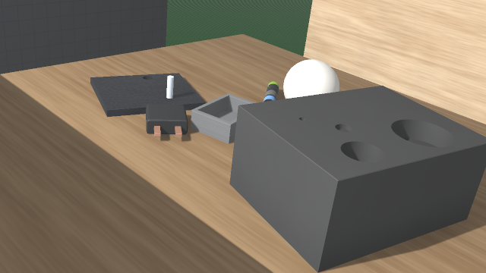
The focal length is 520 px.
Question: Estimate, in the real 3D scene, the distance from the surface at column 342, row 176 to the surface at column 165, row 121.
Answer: Roughly 251 mm

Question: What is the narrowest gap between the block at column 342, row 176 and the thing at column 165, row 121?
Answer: Roughly 90 mm

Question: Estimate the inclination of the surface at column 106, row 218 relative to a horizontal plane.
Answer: Roughly 0 degrees

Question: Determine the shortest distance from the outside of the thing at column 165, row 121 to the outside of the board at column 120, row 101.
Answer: Roughly 10 mm

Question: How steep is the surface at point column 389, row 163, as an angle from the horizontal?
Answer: Roughly 1 degree

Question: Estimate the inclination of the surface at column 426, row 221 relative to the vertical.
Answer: Roughly 0 degrees

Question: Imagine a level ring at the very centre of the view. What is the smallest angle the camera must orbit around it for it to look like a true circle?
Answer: Roughly 64 degrees

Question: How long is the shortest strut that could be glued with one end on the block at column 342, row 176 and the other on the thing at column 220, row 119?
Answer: Roughly 71 mm

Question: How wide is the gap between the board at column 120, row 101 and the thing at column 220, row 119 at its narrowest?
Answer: Roughly 21 mm

